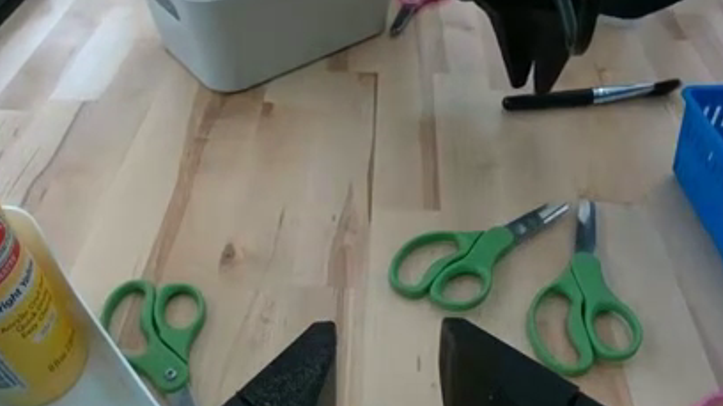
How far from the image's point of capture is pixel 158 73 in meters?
0.478

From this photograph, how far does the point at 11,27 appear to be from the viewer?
0.535 metres

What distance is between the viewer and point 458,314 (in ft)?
1.018

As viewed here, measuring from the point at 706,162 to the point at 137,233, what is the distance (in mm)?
342

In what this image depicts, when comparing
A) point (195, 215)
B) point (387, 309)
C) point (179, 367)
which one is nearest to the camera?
point (179, 367)

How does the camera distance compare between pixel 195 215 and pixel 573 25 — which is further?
pixel 195 215

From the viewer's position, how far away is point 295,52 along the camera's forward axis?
0.464 m

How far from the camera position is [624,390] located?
27.9 centimetres

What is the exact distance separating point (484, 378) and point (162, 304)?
0.264 metres

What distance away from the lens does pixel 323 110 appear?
44.0 centimetres

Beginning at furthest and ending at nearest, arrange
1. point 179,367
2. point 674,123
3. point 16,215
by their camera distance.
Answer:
point 674,123, point 179,367, point 16,215

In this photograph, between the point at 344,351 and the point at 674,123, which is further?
the point at 674,123

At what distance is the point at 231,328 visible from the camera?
0.302m

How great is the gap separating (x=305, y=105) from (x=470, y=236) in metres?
0.176

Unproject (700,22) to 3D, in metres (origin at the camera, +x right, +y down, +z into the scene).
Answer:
(0.302, -0.160, 0.535)

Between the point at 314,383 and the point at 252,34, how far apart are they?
0.387 m

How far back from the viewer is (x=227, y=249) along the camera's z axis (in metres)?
0.342

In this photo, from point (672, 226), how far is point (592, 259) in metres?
0.068

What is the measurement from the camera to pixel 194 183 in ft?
1.256

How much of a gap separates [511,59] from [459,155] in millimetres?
79

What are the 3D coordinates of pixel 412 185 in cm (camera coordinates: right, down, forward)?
(3.3, -1.1, 38.2)

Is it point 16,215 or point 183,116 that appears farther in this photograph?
point 183,116

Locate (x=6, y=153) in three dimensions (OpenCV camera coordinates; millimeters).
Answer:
(-257, -36, 405)
